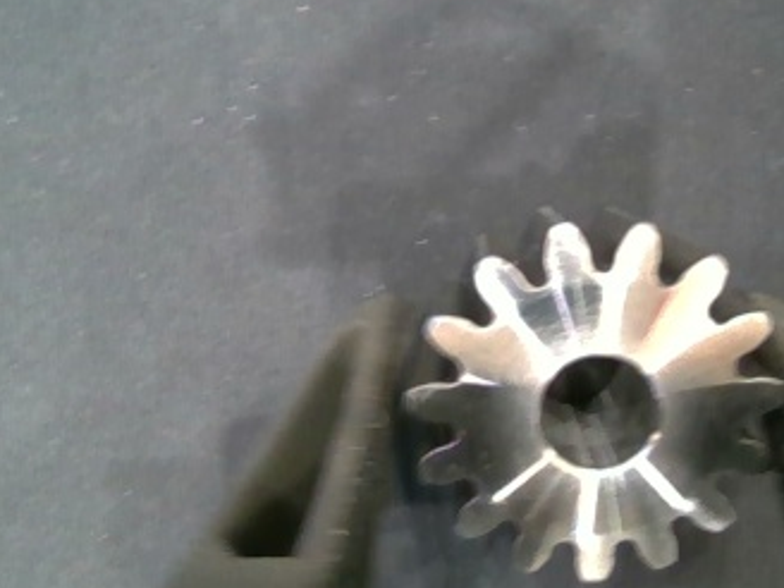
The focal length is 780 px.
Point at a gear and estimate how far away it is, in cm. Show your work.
Position in the image: (601, 409)
Opposite edges: (518, 565), (659, 237)
Size in pixels = sqrt((659 - 518)^2 + (565 - 237)^2) = 357 px
True size: about 4.6 cm
Depth = focal length * true size / size in pixels = 780 * 4.6 / 357 = 10.1 cm
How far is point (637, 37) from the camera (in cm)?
11.7
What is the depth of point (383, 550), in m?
0.137
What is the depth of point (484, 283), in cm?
9.2
